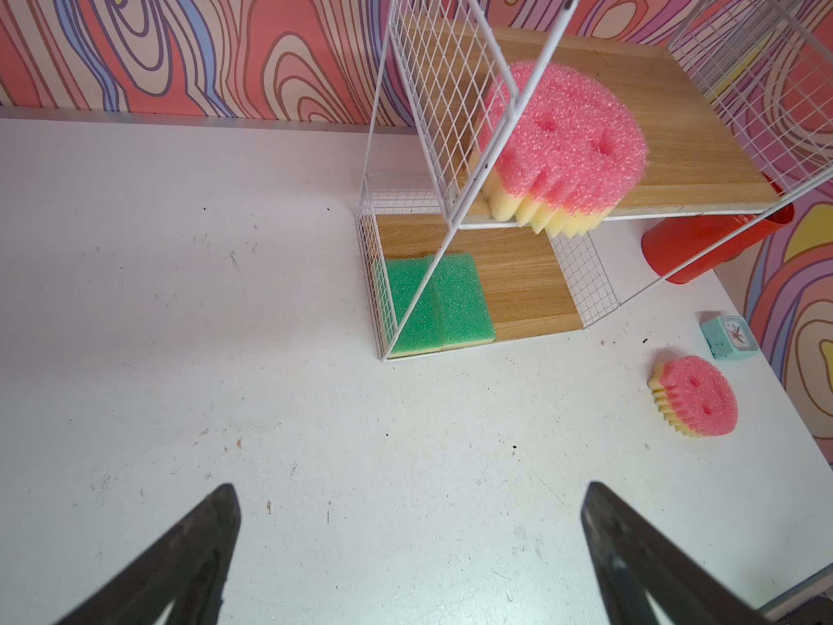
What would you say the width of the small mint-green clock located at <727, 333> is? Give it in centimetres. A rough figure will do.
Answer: 6cm.
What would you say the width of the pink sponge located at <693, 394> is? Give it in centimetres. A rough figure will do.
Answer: 10cm.
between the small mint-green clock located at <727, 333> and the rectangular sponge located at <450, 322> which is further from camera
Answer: The small mint-green clock.
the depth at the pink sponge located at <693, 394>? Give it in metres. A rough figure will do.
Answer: 0.46m.
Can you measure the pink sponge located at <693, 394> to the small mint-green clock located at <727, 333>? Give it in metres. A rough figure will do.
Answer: 0.15m.
